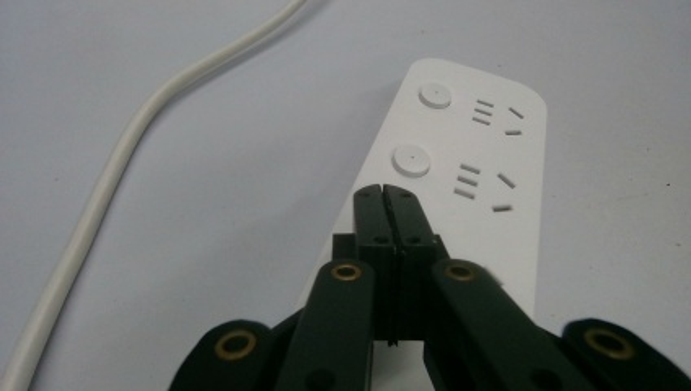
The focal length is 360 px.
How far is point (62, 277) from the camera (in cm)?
12.6
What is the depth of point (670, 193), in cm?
18.1
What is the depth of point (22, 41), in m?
0.205
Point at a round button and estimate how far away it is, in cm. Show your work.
Location: (411, 160)
Edge pixels: (391, 161), (429, 161)
Size in pixels = 429 − 391 = 38 px
True size ≈ 1.5 cm
Distance from the camera = focal length × true size / size in pixels = 360 × 1.5 / 38 = 14.2 cm
